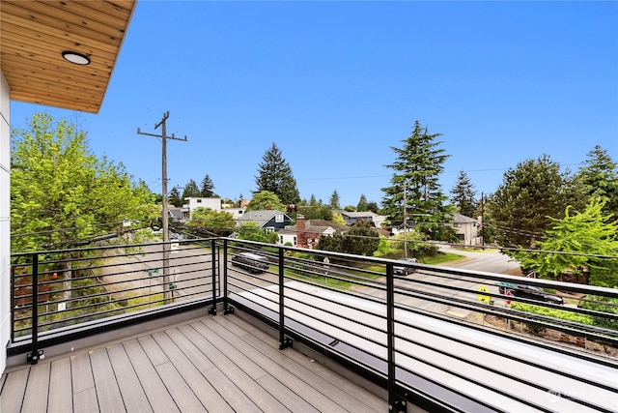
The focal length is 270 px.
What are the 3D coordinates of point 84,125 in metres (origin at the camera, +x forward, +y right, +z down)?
(10.23, -8.41, -3.04)

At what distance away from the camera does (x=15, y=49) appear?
1.84 metres

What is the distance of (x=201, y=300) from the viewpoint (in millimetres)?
2932

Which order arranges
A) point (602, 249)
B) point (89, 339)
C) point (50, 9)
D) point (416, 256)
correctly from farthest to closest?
point (416, 256)
point (602, 249)
point (89, 339)
point (50, 9)

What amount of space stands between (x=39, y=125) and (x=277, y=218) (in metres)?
18.4

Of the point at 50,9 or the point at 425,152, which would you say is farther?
the point at 425,152

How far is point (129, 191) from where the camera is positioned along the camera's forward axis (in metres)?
10.7

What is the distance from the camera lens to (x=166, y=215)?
9.11m

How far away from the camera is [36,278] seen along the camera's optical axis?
2.06 m

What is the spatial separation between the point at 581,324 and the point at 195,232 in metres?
25.7

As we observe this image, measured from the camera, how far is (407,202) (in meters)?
19.7

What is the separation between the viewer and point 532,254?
43.1 feet

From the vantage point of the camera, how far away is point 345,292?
1.82 meters

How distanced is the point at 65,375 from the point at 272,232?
2062cm

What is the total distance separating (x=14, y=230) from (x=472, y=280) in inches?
479

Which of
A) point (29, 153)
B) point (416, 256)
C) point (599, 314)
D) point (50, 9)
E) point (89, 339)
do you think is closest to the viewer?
point (599, 314)

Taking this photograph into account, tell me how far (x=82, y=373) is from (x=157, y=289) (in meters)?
11.8

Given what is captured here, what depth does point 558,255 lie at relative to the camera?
38.2 ft

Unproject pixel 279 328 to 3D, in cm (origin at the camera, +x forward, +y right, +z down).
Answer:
(227, -24, 101)

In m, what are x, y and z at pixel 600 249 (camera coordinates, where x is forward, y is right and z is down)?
(11.15, 11.88, 1.73)

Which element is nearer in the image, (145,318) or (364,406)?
(364,406)

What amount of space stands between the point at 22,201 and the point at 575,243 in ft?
66.8

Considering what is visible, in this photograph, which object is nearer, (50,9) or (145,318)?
(50,9)
